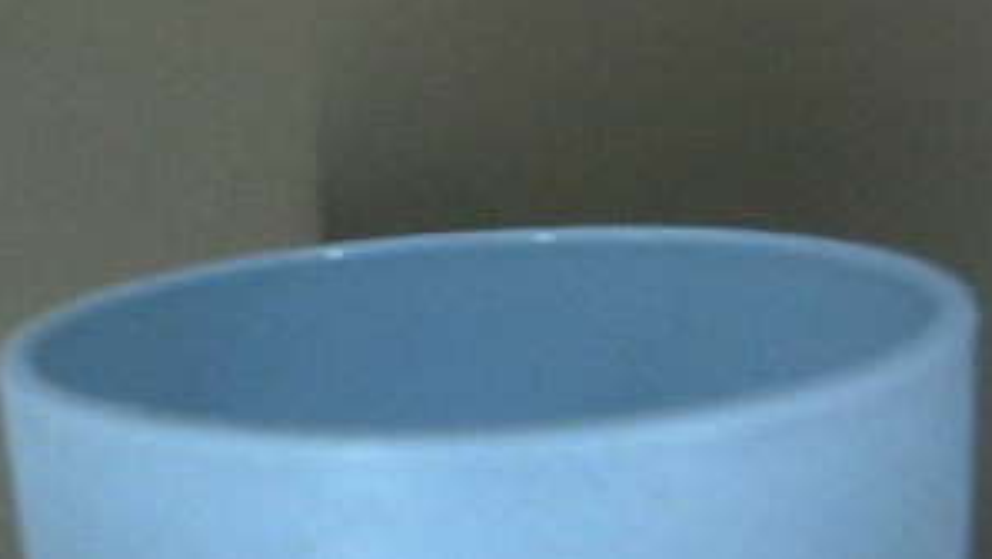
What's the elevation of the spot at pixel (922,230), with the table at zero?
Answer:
0.0 cm
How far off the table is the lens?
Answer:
17.8 cm
